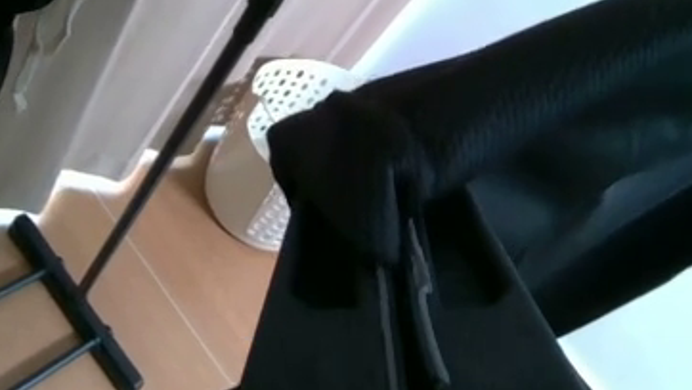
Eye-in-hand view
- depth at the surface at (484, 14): 1.52 metres
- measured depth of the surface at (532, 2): 1.45 metres
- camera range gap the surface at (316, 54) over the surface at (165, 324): 0.27 metres
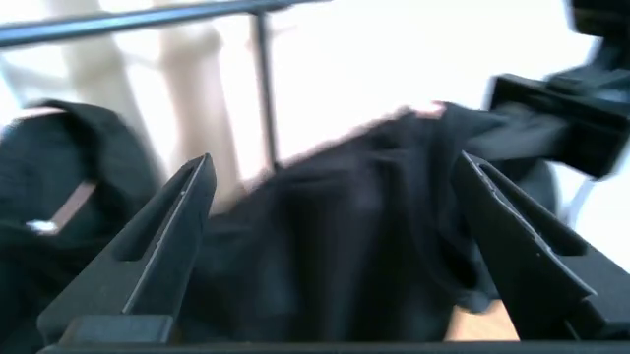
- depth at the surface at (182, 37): 0.58 metres
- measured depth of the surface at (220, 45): 0.63 metres
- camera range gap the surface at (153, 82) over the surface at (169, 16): 0.25 metres
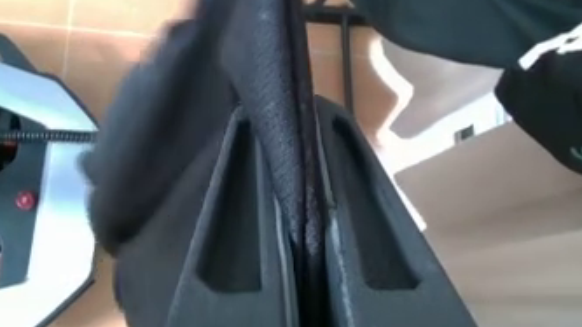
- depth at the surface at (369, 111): 1.34 metres
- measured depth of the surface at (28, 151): 0.92 metres
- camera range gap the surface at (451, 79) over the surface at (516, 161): 0.19 metres
